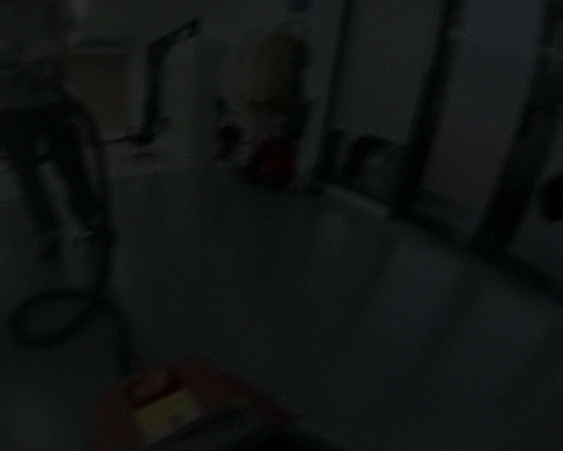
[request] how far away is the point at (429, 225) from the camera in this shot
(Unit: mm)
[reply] 2042 mm.
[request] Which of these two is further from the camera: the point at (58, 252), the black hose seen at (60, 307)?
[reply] The point at (58, 252).
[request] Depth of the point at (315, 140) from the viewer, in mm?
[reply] 2564 mm.
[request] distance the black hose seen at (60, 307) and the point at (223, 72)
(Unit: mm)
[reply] 2487 mm.
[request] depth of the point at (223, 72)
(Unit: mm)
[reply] 2569 mm.
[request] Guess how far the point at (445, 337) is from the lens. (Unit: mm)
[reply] 948 mm.
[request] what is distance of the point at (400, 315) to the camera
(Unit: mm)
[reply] 1057 mm.
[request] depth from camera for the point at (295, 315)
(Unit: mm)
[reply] 987 mm.
